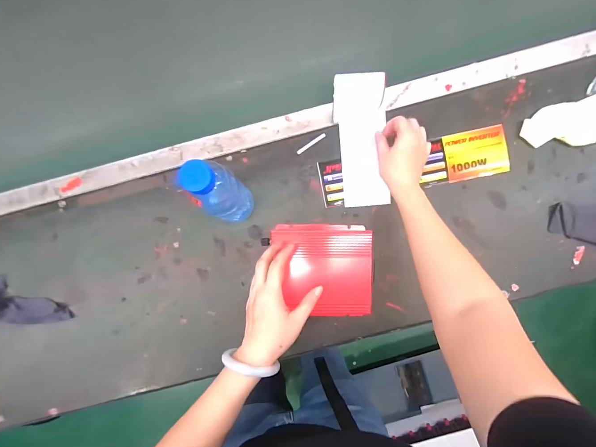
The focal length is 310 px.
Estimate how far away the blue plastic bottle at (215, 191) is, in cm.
47.4
